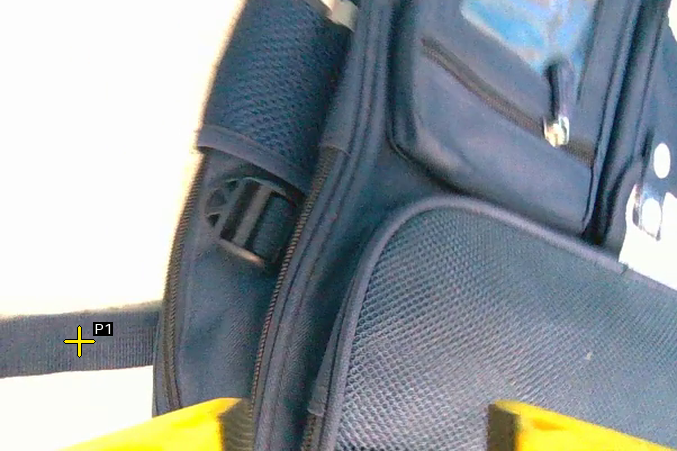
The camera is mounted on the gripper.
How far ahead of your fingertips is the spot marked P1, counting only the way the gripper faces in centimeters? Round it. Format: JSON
{"answer_cm": 8}

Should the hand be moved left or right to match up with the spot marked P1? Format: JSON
{"answer": "left"}

